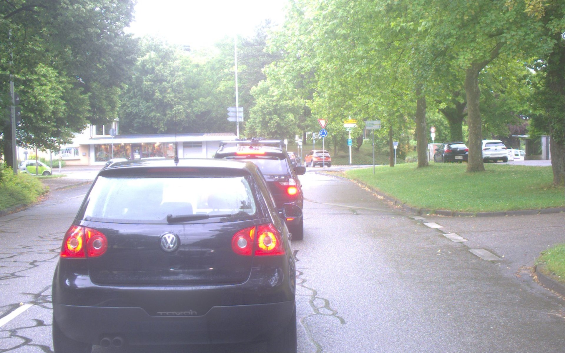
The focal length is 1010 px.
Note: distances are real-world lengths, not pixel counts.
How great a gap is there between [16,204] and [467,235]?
1597 centimetres

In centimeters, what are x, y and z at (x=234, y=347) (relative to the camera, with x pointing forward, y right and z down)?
(660, -30, 114)

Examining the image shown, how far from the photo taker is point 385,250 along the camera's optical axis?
15.6m

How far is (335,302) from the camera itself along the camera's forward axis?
10316mm

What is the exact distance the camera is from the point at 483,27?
22838 millimetres

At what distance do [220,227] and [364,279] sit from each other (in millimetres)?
5912

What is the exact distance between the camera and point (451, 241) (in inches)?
675

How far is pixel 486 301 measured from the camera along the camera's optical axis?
10679 mm

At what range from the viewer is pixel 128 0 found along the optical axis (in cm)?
3237

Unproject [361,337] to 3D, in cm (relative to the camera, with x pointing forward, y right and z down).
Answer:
(843, 68, 137)

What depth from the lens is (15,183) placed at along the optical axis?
112ft

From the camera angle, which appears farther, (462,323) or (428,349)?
(462,323)

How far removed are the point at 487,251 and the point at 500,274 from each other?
8.76ft

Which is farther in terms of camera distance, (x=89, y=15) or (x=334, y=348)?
(x=89, y=15)

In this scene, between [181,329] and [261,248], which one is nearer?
[181,329]

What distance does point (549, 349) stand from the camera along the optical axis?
26.5 feet

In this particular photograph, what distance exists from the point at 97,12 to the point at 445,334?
2162cm

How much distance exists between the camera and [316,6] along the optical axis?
40503mm

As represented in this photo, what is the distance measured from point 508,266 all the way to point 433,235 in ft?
15.9

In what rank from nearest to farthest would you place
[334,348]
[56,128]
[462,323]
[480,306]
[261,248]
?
[261,248] → [334,348] → [462,323] → [480,306] → [56,128]

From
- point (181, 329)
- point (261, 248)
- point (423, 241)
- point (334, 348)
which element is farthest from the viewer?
point (423, 241)

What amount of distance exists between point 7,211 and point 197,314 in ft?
74.6

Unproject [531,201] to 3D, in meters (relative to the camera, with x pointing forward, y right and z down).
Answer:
(23.68, 5.89, 0.66)
